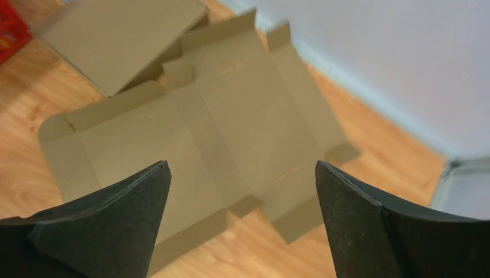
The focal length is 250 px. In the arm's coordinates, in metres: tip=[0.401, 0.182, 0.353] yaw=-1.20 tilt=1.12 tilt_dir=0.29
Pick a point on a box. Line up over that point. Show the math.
Box: pixel (112, 37)
Spot straight below the gripper: (212, 188)
Error right in the picture ≈ -0.188 m
Error up in the picture ≈ 0.264 m
Picture right, in the arm's axes = (cos(yaw), sin(yaw)) = (cos(-1.20), sin(-1.20)) = (0.362, -0.932)
Picture up, in the arm's axes = (-sin(yaw), cos(yaw)) = (0.932, 0.362)
Move = error right * picture right + error up * picture up = -0.188 * (0.362, -0.932) + 0.264 * (0.932, 0.362) = (0.178, 0.271) m
Target = tip + move = (0.401, 0.182) + (0.178, 0.271) = (0.579, 0.453) m
Distance to move = sqrt(0.178^2 + 0.271^2) = 0.324 m
Lined up already (within 0.02 m)? 0.324 >= 0.02, so no
